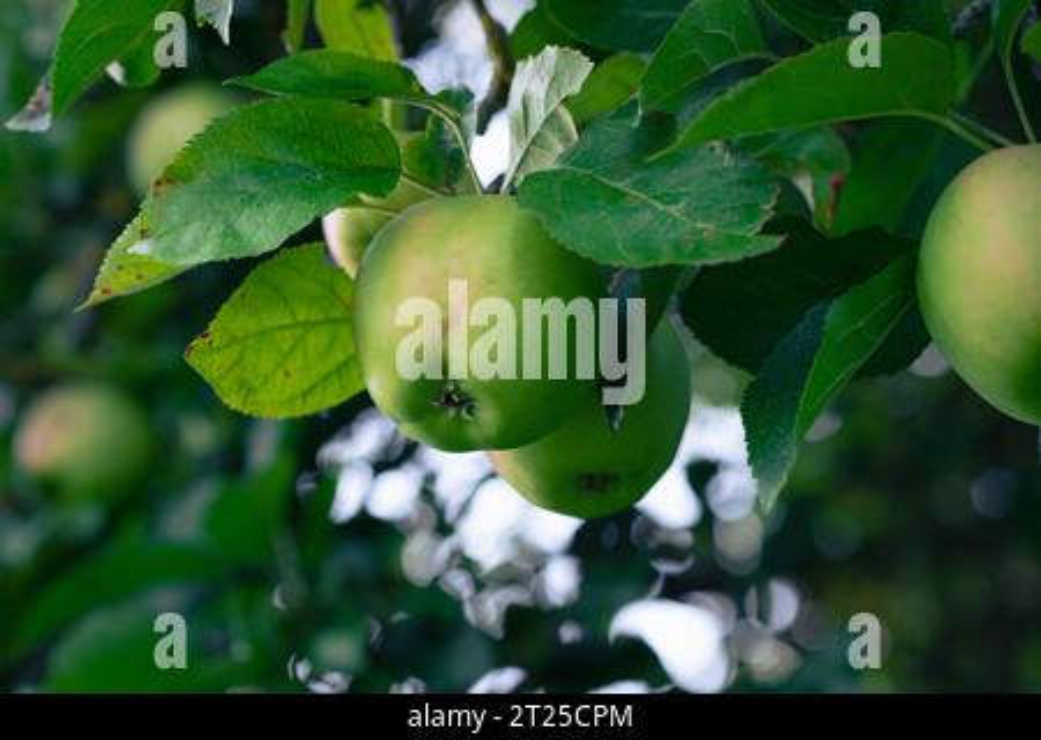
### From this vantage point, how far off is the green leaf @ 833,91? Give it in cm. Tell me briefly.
I'd estimate 78.2 centimetres.

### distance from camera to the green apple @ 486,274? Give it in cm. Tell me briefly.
It's about 77.2 centimetres away.

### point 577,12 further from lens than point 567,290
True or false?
true

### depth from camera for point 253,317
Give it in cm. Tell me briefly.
Roughly 84.9 centimetres from the viewpoint.

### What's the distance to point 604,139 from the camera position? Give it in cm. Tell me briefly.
It's about 79.3 centimetres away.

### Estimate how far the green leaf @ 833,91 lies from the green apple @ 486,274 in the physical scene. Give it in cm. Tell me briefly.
About 10.6 centimetres.

